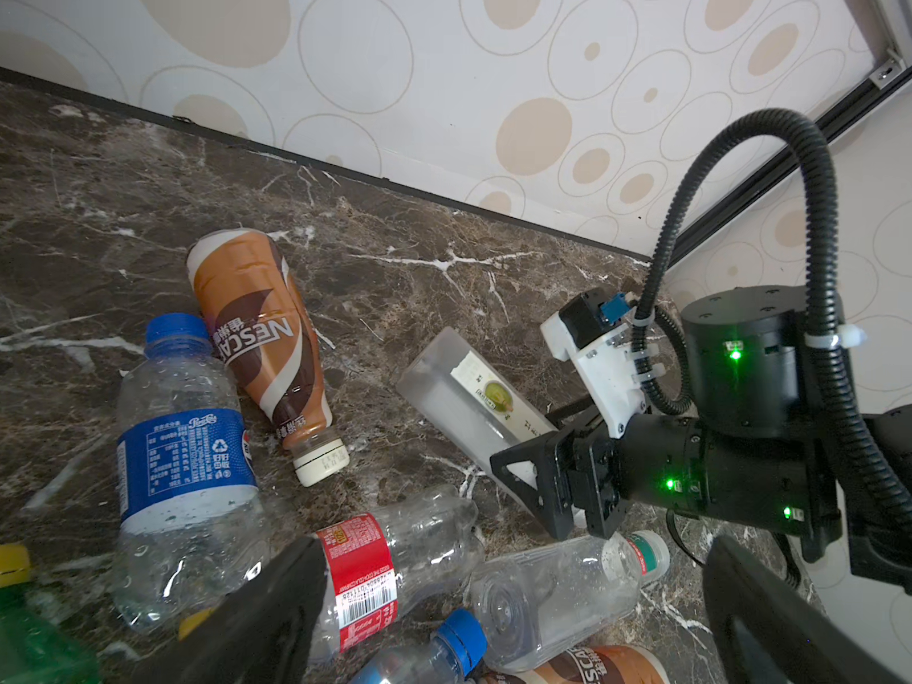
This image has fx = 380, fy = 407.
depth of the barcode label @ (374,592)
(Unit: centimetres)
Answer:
20.6 centimetres.
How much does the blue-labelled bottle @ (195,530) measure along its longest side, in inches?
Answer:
6.0 inches.
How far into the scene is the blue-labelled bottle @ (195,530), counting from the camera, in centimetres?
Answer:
18.3 centimetres.
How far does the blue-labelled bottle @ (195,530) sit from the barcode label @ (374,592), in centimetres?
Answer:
9.1 centimetres.
